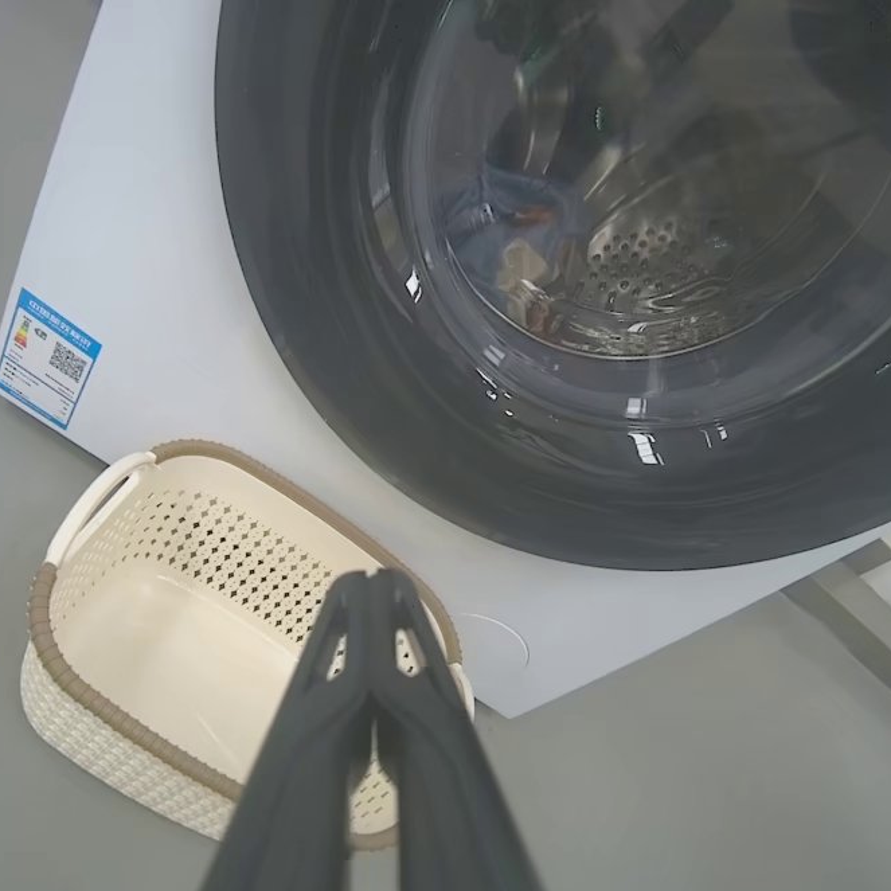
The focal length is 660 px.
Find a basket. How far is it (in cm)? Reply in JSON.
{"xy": [191, 569], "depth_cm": 55.4}
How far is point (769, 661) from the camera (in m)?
1.12
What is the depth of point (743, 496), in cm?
39.7
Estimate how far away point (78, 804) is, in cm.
42.1
